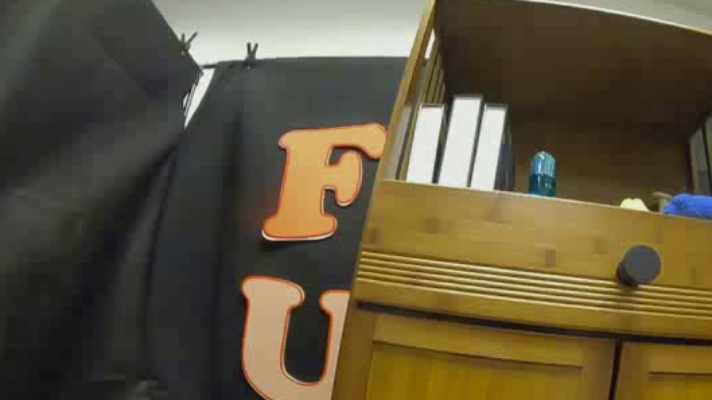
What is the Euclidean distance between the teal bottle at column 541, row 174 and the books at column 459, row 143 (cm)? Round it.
22
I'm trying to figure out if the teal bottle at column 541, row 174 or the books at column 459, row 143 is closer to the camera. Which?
books
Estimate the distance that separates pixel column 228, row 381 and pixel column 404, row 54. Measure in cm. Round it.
110
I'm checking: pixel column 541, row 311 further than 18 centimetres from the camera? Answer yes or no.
yes
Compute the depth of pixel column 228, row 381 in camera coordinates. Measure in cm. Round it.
89
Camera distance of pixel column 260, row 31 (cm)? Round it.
170
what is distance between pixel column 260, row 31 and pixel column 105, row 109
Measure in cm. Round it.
102
